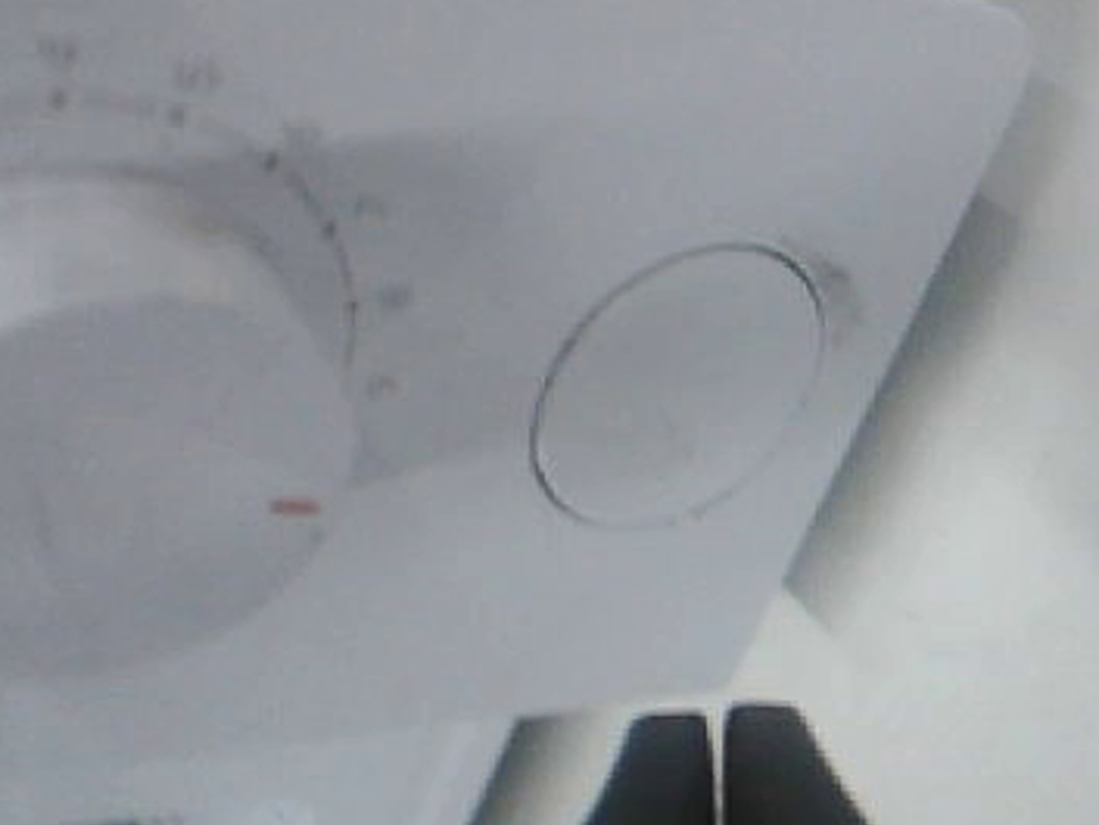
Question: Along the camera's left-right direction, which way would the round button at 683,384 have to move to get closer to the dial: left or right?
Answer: Left.

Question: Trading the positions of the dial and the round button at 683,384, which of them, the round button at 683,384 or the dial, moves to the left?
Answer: The round button.

